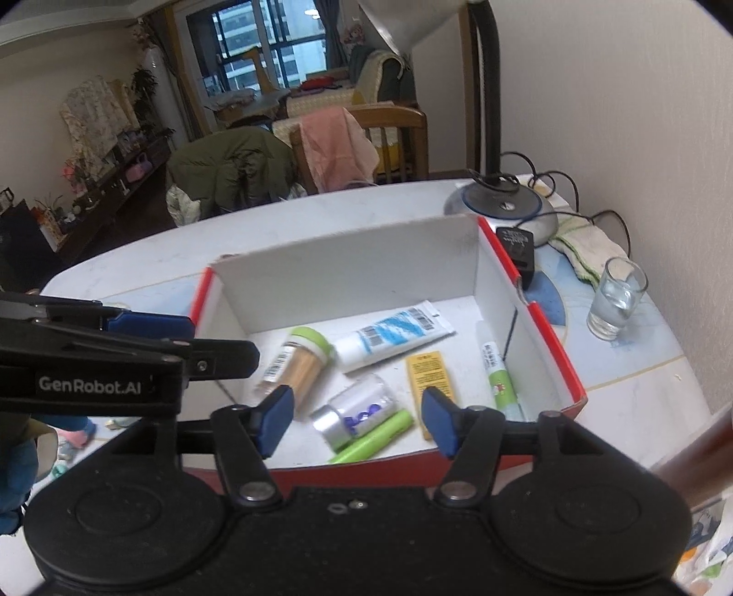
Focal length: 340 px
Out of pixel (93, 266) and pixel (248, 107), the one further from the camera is pixel (248, 107).
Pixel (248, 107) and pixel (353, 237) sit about 148 inches from each other.
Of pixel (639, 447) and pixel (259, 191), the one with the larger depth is pixel (259, 191).
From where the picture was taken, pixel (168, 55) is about 121 inches away.
